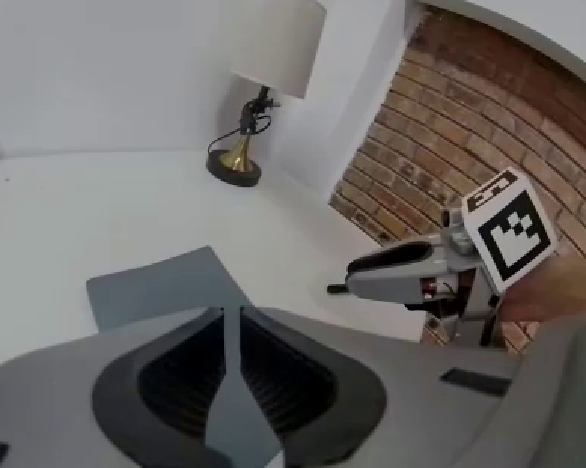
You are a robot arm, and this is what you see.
(1) Taking depth into account, what's the distance between pixel x=422, y=333 and pixel x=38, y=199, in mm?
Solution: 644
(2) Find the depth of pixel x=166, y=176. I need it in mm.
Solution: 371
(3) Give me the direct distance from pixel x=342, y=18 to pixel x=333, y=33. I need it in mm.
Solution: 56
(4) In terms of depth, which comes first from the camera: pixel x=161, y=235 or pixel x=333, y=33?
Solution: pixel x=161, y=235
(5) What distance separates pixel x=208, y=193 from the camera, in mm?
Solution: 400
(6) Can you tell me which is farther away, pixel x=342, y=18 or pixel x=38, y=199?
Solution: pixel x=342, y=18
(7) Tell me how far into the scene pixel x=422, y=333 sits, measured from the camera. I need it in mm.
Solution: 392
